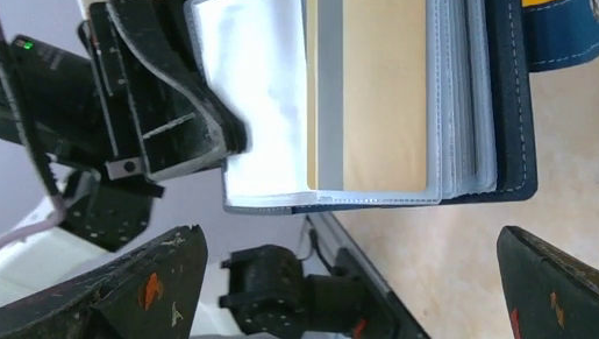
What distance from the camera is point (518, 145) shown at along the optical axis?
0.137 metres

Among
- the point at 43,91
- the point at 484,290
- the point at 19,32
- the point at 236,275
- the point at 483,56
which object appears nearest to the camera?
the point at 483,56

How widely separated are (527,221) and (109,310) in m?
0.298

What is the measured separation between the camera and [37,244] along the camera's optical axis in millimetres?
429

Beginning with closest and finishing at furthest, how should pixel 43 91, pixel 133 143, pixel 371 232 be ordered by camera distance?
pixel 133 143
pixel 43 91
pixel 371 232

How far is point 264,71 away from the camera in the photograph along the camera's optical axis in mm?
193

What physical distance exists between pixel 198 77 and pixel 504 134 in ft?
0.434

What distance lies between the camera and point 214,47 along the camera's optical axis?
0.689ft

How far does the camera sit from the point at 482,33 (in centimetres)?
13.9

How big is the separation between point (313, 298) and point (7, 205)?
50.1cm

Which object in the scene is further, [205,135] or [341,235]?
[341,235]

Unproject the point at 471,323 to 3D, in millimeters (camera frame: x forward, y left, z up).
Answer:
(370, -131, -117)

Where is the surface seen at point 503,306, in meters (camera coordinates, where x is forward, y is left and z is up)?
(0.339, -0.143, -0.097)

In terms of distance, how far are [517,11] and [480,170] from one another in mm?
47

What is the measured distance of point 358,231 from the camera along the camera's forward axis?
63.3cm

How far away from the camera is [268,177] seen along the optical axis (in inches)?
7.70

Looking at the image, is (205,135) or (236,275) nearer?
(205,135)

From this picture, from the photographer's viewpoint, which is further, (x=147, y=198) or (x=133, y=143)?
(x=147, y=198)

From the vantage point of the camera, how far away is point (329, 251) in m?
0.702

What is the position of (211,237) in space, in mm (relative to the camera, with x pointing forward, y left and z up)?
(843, 141, -110)

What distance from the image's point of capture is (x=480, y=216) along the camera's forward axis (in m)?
0.379

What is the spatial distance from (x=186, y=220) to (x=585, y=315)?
0.779 meters

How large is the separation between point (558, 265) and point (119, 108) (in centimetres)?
23.9
